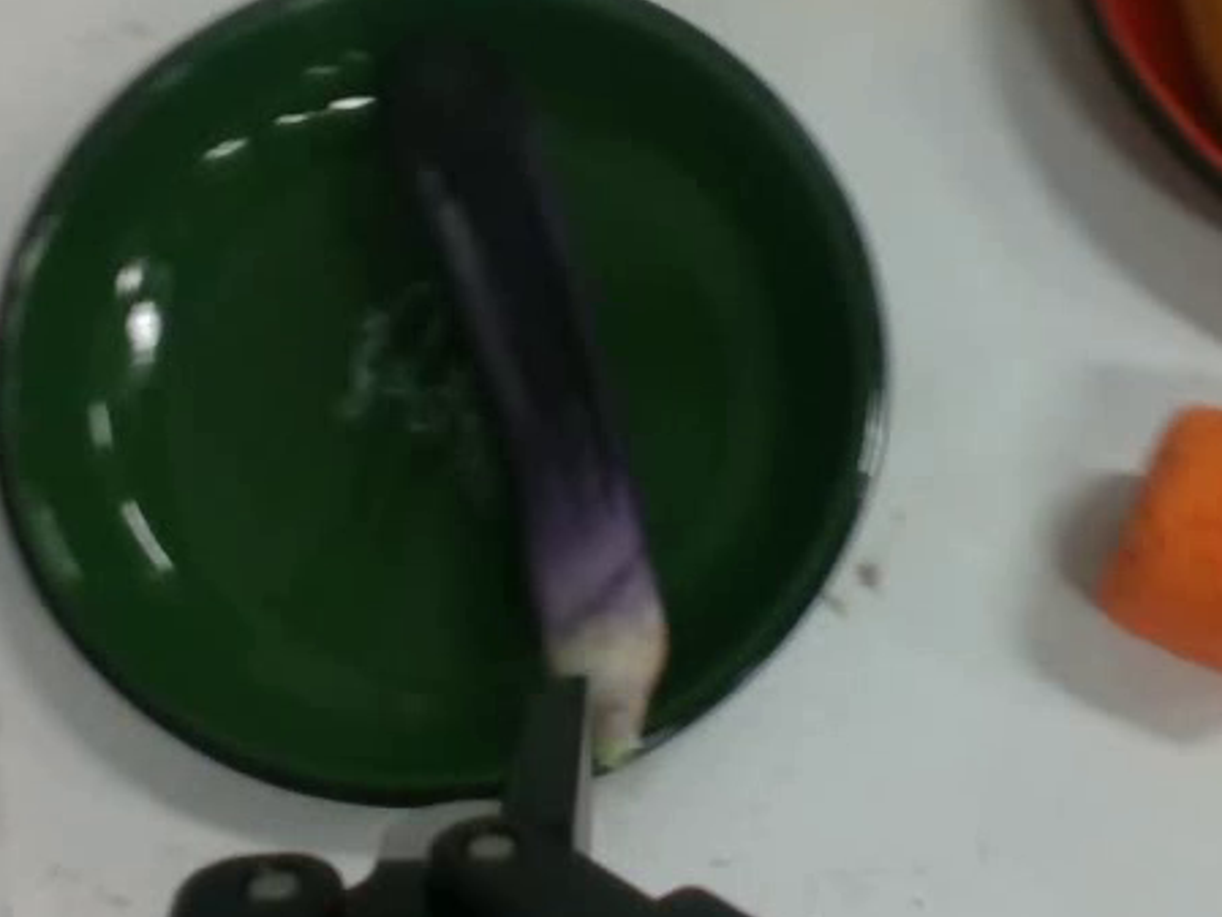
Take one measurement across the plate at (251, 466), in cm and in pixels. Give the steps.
Physical size ~ 21.6 cm
Edges: (8, 513), (858, 239)
Size in the image = sqrt((858 - 8)**2 + (513 - 239)**2) = 893 px
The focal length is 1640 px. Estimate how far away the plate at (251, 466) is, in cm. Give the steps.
Distance from the camera = focal length * physical size / size in the image = 1640 * 21.6 / 893 = 39.7 cm
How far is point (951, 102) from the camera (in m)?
0.461
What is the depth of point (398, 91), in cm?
42.8
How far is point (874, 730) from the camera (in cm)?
40.7
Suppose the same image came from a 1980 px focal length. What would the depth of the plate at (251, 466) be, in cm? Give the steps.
Distance from the camera = focal length * physical size / size in the image = 1980 * 21.6 / 893 = 47.9 cm
